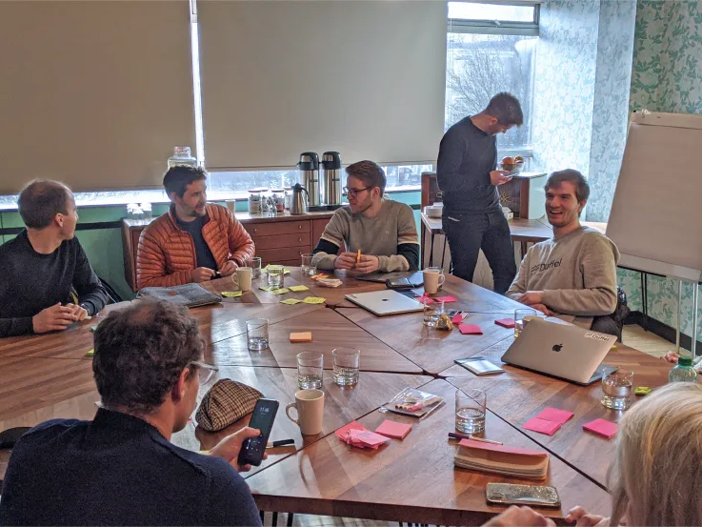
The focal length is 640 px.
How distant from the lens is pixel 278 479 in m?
1.41

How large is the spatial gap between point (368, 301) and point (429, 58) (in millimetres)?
3326

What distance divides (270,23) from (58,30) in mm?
1510

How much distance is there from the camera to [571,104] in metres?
5.46

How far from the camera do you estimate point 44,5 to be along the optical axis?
4.37 metres

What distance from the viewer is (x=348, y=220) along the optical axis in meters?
3.48

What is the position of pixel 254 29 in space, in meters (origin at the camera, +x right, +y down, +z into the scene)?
(-0.74, -1.79, 4.89)

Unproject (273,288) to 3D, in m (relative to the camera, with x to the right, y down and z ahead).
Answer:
(-0.36, 0.11, 2.96)

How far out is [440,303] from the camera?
2624 mm

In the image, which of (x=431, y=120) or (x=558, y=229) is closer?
(x=558, y=229)

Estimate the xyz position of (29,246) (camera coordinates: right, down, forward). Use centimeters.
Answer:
(-127, -7, 252)

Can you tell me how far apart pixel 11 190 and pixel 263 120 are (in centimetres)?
188

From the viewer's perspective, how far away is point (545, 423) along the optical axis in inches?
64.8

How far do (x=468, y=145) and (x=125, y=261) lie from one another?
263 centimetres

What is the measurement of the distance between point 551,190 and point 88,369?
2024 millimetres

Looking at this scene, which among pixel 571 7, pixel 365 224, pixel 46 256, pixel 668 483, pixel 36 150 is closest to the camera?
pixel 668 483

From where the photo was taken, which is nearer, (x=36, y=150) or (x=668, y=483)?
(x=668, y=483)

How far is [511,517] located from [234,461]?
0.60m

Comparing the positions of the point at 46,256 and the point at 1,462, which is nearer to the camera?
the point at 1,462

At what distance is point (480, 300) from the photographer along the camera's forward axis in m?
2.74

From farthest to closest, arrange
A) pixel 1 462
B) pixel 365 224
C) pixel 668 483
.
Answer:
pixel 365 224
pixel 1 462
pixel 668 483

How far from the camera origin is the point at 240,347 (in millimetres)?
2210

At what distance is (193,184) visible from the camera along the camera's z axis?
3288 mm
